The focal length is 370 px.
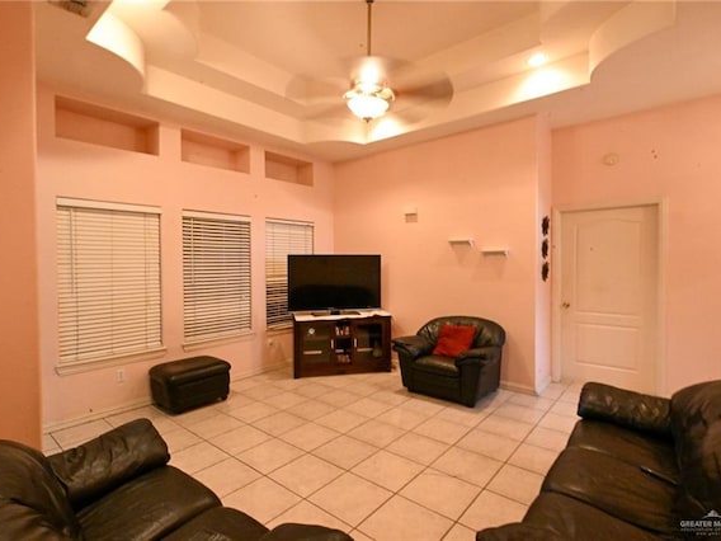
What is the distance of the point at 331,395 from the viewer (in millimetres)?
4205

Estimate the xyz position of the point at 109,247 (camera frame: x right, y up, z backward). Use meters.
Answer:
(-2.58, 0.24, -3.66)

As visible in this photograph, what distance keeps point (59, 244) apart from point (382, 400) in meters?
3.58

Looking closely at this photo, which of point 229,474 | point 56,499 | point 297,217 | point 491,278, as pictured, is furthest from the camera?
point 297,217

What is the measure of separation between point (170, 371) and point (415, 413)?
2.53 m

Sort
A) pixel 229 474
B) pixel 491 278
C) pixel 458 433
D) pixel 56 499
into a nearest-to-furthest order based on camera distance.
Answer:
pixel 56 499, pixel 229 474, pixel 458 433, pixel 491 278

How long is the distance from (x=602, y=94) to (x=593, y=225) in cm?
150

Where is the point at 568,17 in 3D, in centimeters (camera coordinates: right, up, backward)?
(164, 201, -296)

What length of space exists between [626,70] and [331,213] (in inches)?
160

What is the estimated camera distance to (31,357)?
6.24ft

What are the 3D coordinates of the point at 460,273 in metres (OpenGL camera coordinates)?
(1.28, -0.04, -4.79)

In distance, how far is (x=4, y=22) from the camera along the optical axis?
183cm

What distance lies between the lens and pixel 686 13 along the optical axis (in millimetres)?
2480

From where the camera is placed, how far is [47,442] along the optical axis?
120 inches

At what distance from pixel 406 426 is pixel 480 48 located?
3.74 m

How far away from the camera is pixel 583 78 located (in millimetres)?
3496

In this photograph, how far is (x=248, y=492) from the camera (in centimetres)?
243

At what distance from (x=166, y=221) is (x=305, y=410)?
2.61 metres

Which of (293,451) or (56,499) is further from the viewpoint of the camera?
(293,451)

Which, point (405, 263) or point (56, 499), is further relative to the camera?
point (405, 263)

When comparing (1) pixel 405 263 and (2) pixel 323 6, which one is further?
(1) pixel 405 263

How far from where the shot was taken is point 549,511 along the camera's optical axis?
61.3 inches

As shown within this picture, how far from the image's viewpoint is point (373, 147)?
17.7 ft
